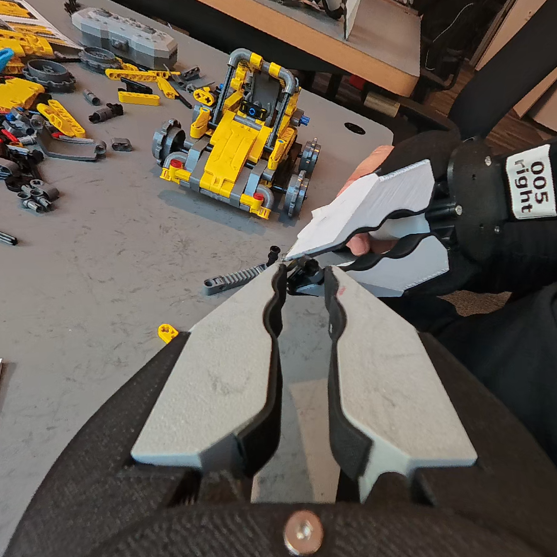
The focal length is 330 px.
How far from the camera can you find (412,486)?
0.058 meters

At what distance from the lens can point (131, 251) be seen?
232 millimetres

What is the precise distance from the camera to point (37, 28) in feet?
1.421

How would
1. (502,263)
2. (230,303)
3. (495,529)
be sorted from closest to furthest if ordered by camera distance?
(495,529), (230,303), (502,263)

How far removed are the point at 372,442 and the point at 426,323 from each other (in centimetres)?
34.0

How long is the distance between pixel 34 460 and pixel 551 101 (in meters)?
6.388

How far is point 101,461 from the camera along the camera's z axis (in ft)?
0.210

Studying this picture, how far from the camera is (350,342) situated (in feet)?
0.291

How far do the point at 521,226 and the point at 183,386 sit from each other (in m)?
0.339

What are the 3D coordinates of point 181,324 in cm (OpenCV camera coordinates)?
(-5.5, 2.9, 20.1)

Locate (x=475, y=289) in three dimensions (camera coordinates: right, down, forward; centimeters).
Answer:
(21.3, 1.4, 33.9)

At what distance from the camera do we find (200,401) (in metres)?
0.075

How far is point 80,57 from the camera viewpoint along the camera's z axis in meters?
0.399

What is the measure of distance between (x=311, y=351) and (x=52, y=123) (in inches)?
10.85

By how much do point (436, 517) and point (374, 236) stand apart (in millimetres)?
195

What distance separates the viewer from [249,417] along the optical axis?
7.0 centimetres

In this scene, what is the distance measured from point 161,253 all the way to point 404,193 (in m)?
0.161

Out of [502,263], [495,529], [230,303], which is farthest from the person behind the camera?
[502,263]

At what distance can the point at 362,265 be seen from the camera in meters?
0.165

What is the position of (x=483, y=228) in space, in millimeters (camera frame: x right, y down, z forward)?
(130, -31, 200)

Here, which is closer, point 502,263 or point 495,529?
point 495,529

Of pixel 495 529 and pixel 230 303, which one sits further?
pixel 230 303
